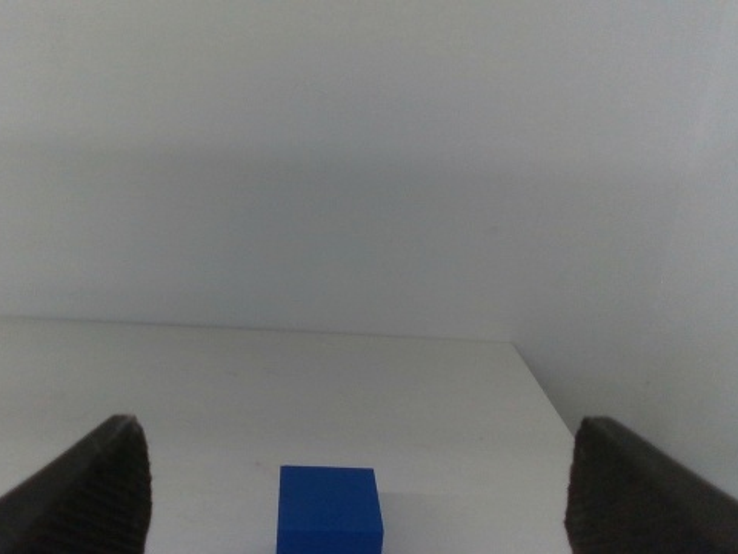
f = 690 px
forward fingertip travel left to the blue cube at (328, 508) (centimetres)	18
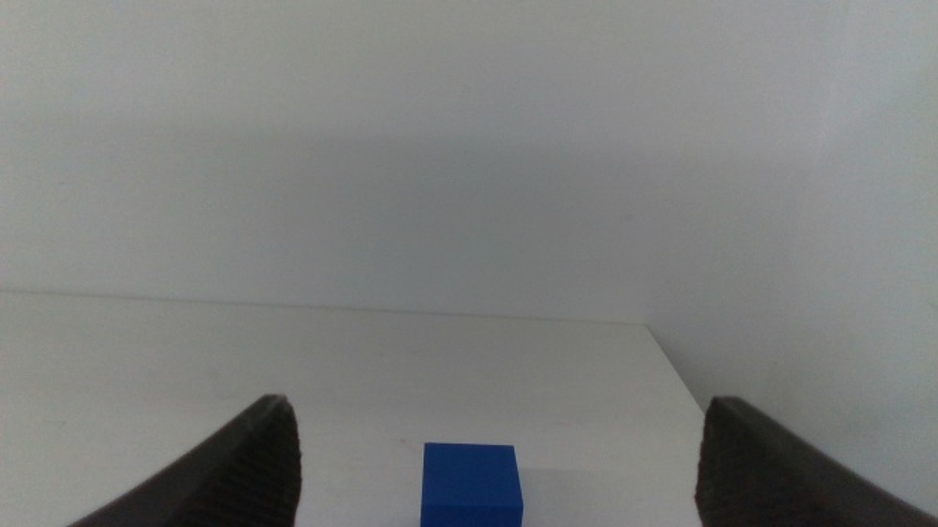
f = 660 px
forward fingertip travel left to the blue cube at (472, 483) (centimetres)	18
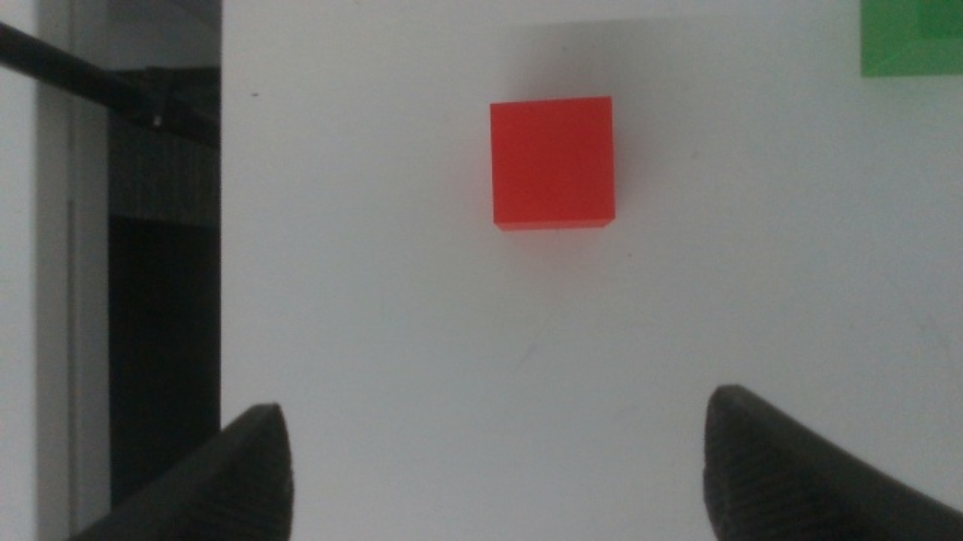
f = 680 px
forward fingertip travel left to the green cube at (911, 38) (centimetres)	19
